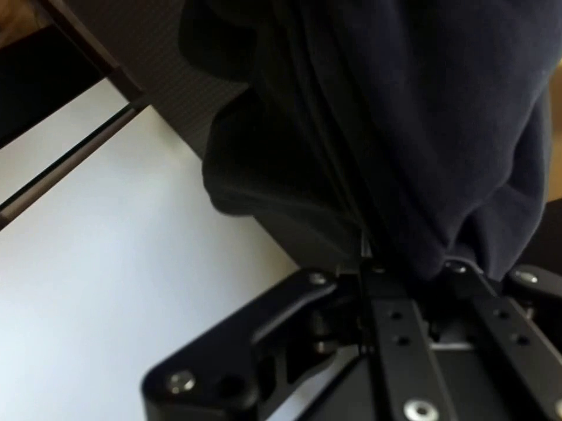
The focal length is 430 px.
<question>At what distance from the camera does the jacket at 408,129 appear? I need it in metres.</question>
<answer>roughly 0.123 m</answer>
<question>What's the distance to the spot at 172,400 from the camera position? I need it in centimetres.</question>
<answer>roughly 8.2 cm</answer>
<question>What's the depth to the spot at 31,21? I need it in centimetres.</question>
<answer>roughly 182.7 cm</answer>
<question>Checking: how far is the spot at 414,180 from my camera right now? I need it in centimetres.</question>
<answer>roughly 12.4 cm</answer>
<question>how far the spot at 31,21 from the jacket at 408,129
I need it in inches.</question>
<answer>roughly 83.7 in</answer>
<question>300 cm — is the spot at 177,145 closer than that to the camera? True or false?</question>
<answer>true</answer>
